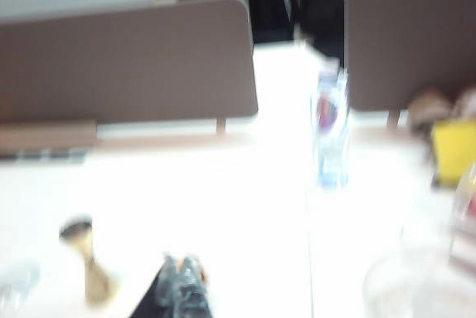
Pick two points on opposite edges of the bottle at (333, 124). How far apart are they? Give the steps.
Real span ≈ 5.4 cm
Edges: (313, 124), (347, 124)
Span in pixels = 347 - 313 = 34 px
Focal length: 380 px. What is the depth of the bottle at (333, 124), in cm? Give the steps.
Distance = focal length · real span / span in pixels = 380 · 5.4 / 34 = 60.4 cm
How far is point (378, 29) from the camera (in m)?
0.746
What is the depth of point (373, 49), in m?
0.766
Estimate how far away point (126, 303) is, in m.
0.527
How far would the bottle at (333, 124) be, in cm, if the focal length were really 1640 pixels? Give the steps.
Distance = focal length · real span / span in pixels = 1640 · 5.4 / 34 = 260.5 cm
